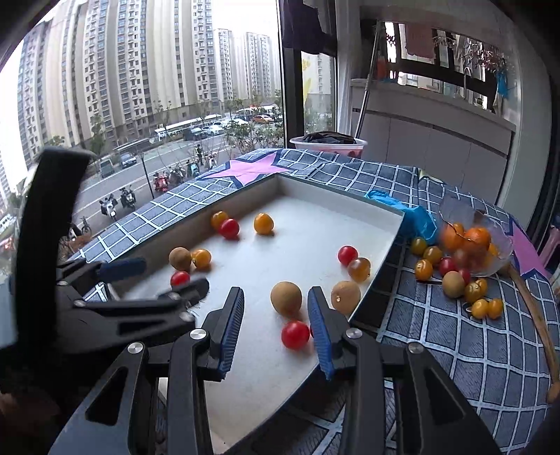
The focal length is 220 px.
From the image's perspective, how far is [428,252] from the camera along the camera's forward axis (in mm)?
195

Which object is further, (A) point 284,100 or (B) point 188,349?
(A) point 284,100

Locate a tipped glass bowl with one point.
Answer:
(480, 242)

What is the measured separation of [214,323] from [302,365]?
83 mm

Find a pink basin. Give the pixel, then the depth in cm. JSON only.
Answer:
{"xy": [329, 144], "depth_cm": 83.6}

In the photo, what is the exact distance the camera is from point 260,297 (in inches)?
7.19

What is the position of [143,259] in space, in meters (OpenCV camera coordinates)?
(-0.130, 0.020, 0.185)

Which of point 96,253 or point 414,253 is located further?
point 96,253

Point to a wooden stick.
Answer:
(536,315)

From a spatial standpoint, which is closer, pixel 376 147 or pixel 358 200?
pixel 358 200

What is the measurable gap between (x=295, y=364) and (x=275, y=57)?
1.344 meters

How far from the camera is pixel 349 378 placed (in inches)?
2.47

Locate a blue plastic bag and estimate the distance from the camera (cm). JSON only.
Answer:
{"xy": [417, 217], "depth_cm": 20.9}

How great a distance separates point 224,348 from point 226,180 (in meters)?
0.377

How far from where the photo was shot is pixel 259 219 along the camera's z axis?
0.249 meters

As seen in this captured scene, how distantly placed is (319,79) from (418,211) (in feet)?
4.789

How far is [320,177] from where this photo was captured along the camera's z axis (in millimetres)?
401

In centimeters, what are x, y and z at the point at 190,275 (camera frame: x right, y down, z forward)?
(-8.5, 3.6, 20.7)

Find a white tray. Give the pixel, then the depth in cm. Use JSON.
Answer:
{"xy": [266, 396], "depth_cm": 11.6}

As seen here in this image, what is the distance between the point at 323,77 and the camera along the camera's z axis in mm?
1193

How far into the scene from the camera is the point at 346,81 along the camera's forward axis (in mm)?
1113

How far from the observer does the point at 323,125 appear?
1436 mm

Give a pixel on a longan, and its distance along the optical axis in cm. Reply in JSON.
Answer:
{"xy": [286, 298], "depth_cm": 15.7}
